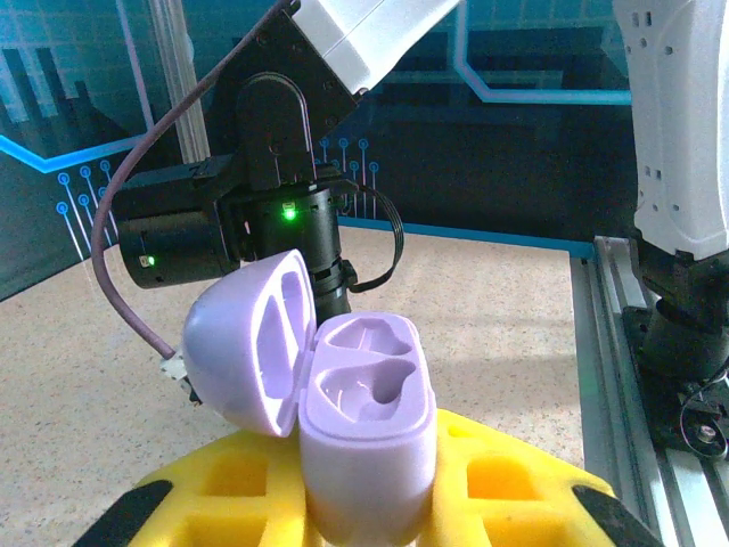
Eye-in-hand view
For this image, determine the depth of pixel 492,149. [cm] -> Roughly 68.6 centimeters.
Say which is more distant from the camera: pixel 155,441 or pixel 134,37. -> Pixel 134,37.
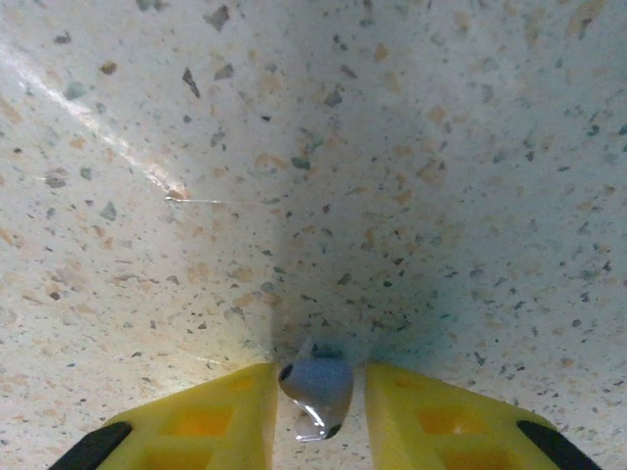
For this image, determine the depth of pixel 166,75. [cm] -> Roughly 5.7 centimeters.
